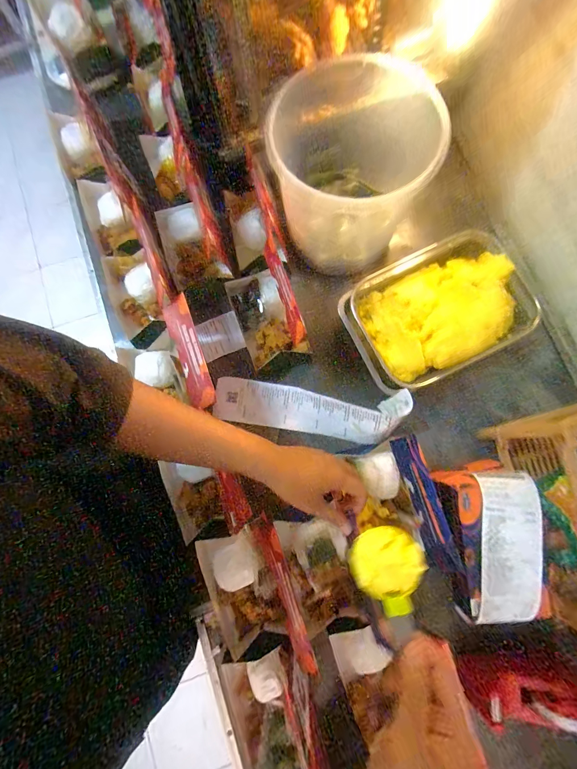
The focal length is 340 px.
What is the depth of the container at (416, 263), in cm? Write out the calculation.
Opposite edges: (357, 350), (517, 270)
Physical span ≈ 31.8 cm
Apparent span = √((517 - 357)² + (350 - 270)²) = 179 px
Distance from the camera = focal length · physical span / apparent span = 340 · 31.8 / 179 = 60.4 cm
